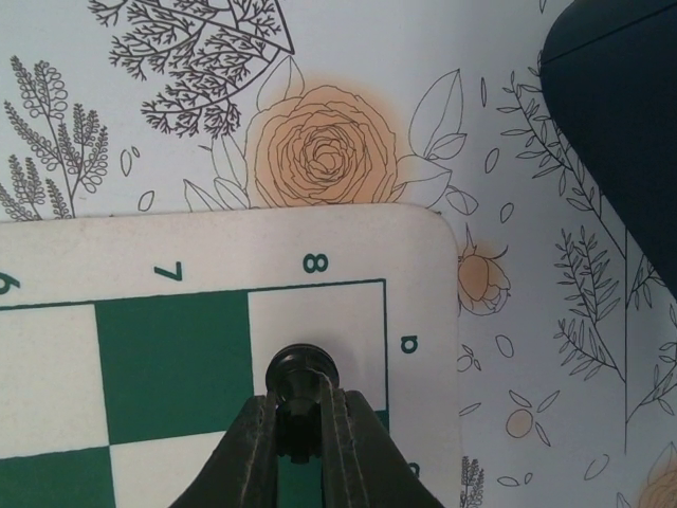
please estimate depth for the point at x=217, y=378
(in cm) Approximately 11.4 cm.
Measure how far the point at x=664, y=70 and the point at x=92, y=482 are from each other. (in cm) It comes to 16.1 cm.
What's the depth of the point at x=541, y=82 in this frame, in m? It's roughly 0.134 m from the lens.
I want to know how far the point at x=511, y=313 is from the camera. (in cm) It's about 13.8 cm away.
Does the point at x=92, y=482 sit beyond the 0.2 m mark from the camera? no
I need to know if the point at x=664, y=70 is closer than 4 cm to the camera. no
